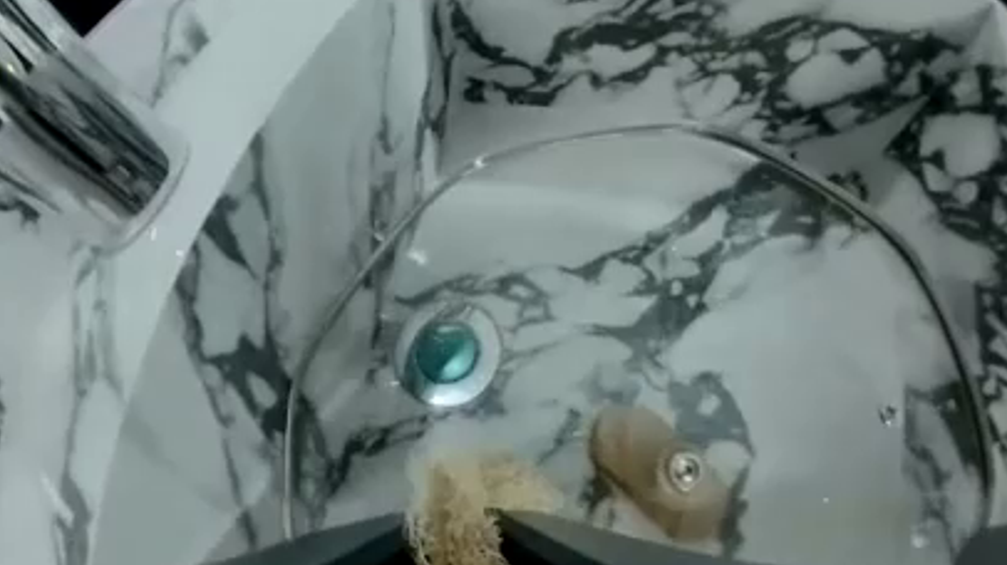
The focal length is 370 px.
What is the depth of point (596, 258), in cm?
20.4
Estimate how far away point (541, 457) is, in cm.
17.6
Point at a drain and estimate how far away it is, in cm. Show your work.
Location: (450, 350)
Edges: (395, 356), (499, 356)
Apparent span = 499 - 395 = 104 px
Physical span ≈ 5.8 cm
Distance = focal length · physical span / apparent span = 370 · 5.8 / 104 = 20.6 cm
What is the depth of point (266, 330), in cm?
12.2
